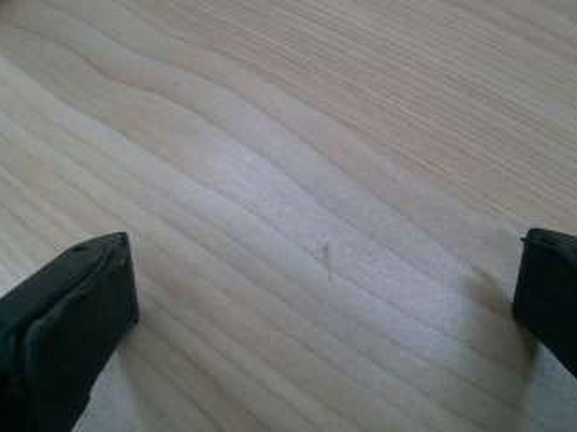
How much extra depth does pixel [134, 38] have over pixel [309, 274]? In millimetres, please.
40 mm
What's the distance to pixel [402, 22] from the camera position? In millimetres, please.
145 mm
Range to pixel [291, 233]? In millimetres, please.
106 mm
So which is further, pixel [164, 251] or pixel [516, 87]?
pixel [516, 87]
